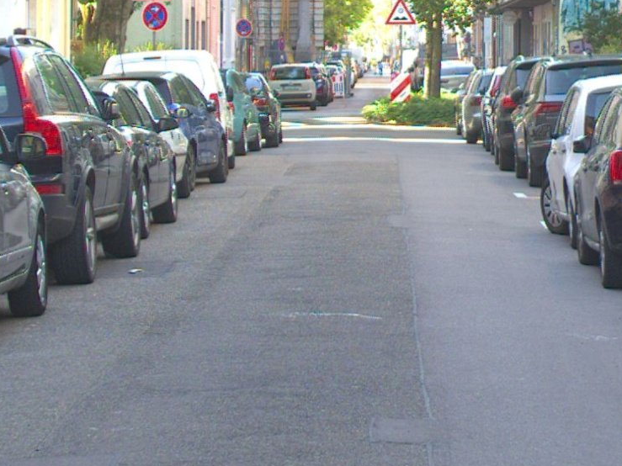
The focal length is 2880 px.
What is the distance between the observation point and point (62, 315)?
17696 mm

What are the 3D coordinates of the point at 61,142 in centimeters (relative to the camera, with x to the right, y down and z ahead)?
(-149, -54, 1733)

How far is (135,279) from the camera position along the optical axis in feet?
66.9

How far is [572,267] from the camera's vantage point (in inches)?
868

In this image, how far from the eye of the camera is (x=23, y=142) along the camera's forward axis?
685 inches

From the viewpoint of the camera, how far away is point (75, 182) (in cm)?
1979

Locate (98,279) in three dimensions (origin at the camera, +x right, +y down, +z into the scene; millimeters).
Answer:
(-1518, 330, 20737)

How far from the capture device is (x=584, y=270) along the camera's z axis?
21.7 metres

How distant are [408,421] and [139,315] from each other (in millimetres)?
5398

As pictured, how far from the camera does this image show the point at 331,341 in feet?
51.6

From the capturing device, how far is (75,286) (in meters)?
19.8

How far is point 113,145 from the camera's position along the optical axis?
20.7 metres

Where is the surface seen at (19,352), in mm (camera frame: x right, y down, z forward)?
(-1555, 629, 15506)
